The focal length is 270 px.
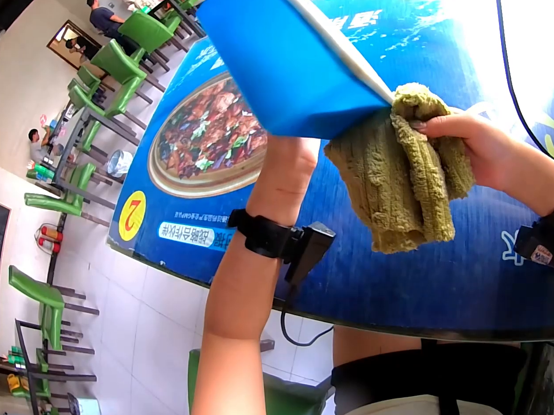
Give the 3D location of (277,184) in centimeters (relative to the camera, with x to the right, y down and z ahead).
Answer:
(0.1, -2.3, 26.3)

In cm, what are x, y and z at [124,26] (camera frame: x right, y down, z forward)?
(-160.5, -180.0, 197.0)

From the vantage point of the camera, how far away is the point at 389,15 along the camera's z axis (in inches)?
16.04

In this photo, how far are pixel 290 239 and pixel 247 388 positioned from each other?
0.574ft

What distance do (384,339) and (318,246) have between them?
0.291 m

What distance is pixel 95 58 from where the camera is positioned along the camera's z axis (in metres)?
2.015

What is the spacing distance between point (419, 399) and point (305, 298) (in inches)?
10.81

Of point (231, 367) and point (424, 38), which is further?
point (424, 38)

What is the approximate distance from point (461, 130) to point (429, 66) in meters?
0.246

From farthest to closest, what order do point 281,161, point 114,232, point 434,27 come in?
1. point 114,232
2. point 434,27
3. point 281,161

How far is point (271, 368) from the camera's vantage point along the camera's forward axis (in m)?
1.070

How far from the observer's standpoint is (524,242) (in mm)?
178

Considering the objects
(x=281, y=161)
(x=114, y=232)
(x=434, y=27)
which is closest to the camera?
(x=281, y=161)

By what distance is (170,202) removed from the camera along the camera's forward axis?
518mm

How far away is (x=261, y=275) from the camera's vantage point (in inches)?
11.20

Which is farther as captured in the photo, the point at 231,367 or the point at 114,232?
the point at 114,232

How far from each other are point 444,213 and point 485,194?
13.1 centimetres

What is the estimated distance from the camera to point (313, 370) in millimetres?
1008

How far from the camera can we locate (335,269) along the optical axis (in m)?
0.311

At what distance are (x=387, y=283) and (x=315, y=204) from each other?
0.136 meters

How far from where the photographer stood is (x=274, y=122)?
163 mm

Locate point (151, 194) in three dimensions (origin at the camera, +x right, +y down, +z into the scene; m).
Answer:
(-0.283, -0.028, 0.566)
